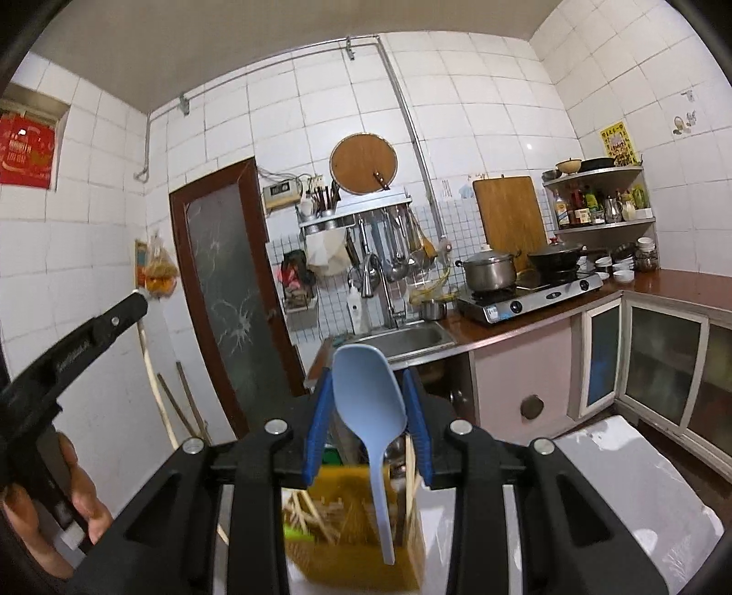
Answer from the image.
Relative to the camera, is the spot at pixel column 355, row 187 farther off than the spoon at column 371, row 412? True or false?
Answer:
true
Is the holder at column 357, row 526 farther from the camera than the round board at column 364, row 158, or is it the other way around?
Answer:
round board
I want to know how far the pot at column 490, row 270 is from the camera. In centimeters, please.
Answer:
112.9
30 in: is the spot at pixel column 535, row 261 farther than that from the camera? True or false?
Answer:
true
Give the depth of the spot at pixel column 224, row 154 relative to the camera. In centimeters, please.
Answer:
140.0
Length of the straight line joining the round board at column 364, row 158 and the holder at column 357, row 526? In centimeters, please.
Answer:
155.7
